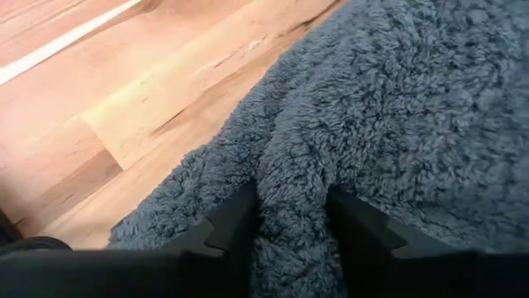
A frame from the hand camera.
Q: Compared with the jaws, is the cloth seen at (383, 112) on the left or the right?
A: right
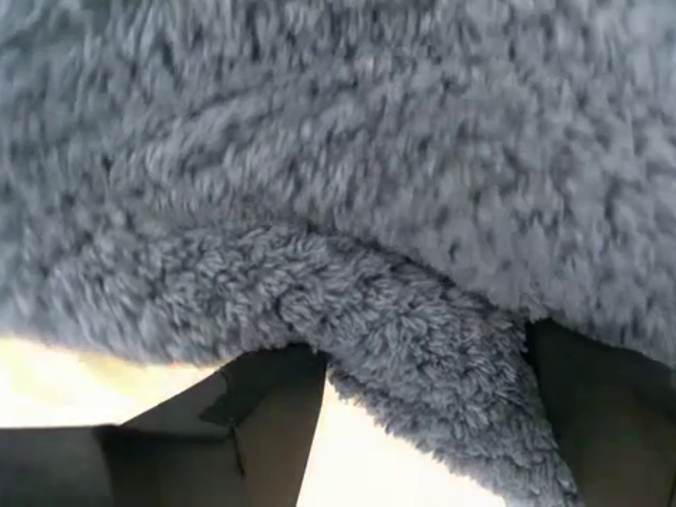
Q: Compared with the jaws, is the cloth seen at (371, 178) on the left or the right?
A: left
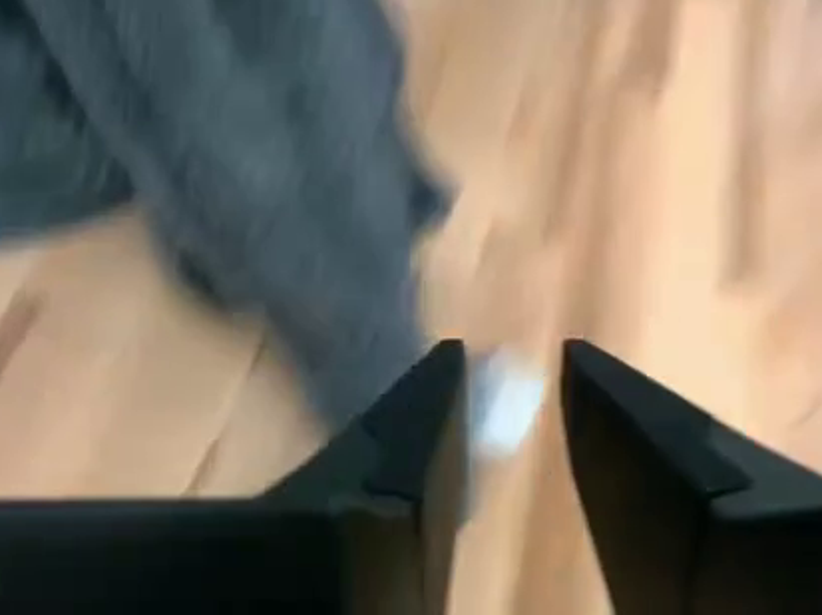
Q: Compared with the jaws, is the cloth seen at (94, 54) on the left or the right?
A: left
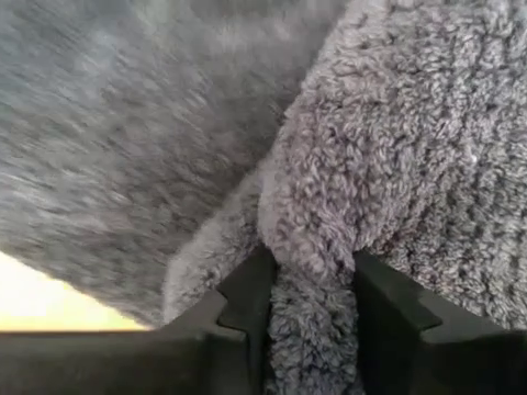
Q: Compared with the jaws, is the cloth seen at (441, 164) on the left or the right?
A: right
